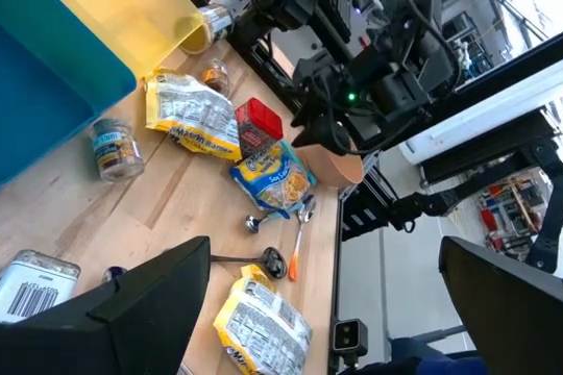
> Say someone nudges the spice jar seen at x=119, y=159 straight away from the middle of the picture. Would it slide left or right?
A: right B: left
B
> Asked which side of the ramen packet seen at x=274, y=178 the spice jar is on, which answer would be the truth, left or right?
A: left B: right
A
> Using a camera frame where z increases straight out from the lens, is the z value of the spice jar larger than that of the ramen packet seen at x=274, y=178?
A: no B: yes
A
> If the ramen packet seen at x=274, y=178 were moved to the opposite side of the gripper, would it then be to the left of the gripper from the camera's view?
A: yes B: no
B
